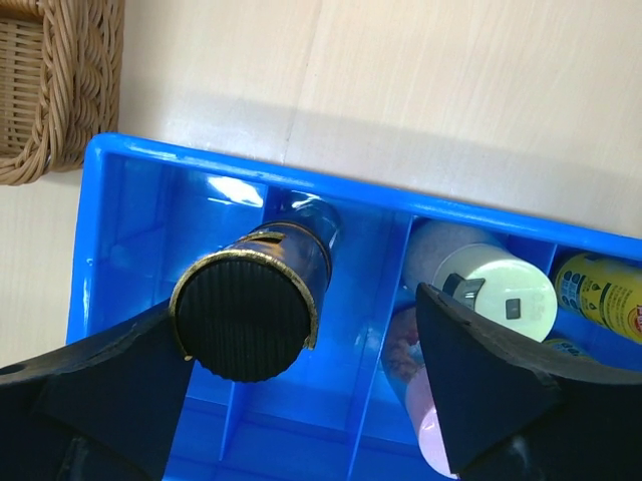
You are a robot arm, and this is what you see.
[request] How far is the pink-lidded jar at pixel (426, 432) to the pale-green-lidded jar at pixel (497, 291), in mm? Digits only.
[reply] 74
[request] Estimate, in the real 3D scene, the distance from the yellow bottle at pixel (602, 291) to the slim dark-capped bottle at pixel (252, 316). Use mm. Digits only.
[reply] 207
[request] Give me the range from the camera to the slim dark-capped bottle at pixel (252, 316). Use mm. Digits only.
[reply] 109
